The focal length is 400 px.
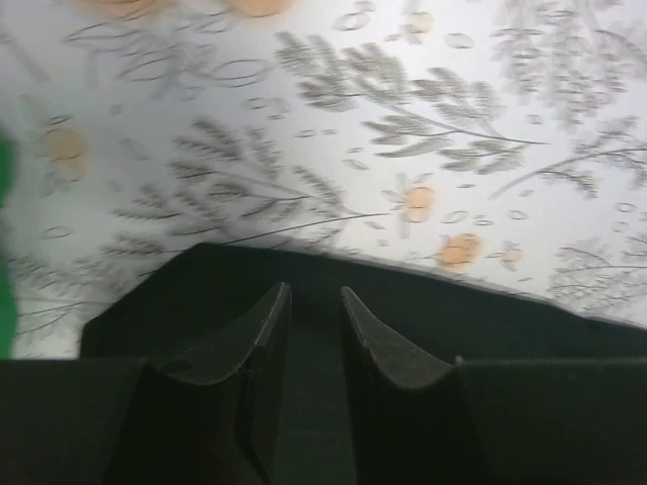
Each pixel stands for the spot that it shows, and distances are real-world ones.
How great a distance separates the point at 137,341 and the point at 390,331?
0.136 meters

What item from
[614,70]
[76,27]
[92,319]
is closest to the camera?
[76,27]

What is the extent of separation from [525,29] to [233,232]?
133 mm

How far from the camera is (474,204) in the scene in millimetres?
176

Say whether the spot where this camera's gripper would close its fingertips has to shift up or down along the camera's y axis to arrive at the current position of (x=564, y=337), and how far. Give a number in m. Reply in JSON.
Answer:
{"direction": "down", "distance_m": 0.034}

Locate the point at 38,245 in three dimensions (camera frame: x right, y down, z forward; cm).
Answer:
(-11.2, 0.0, 15.9)

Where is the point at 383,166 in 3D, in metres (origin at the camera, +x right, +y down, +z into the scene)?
(0.027, -0.032, 0.160)

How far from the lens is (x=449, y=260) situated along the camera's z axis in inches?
7.55

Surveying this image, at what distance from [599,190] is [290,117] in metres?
0.146

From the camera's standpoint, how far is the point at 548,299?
217 millimetres

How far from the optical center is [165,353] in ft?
0.613

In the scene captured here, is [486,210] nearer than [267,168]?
No

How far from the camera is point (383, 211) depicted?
0.172m

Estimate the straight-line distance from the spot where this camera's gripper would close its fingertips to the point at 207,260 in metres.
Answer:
0.053

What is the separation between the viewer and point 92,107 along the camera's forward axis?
0.438 ft

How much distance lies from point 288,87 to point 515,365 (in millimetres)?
127

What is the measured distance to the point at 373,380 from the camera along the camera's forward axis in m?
0.065

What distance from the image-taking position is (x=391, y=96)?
0.145m

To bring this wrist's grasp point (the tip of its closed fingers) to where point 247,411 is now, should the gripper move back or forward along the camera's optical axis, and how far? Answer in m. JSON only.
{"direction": "back", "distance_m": 0.078}

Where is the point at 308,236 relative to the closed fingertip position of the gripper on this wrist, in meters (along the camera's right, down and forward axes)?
(-0.002, -0.022, 0.025)

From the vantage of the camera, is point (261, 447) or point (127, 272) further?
point (127, 272)

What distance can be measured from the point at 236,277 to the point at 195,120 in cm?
7.0

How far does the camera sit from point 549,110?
0.156 m

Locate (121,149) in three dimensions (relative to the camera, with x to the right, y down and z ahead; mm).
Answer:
(-70, -35, 143)

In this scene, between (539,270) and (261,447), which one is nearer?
(261,447)

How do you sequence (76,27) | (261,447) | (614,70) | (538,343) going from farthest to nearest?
(538,343) → (614,70) → (76,27) → (261,447)
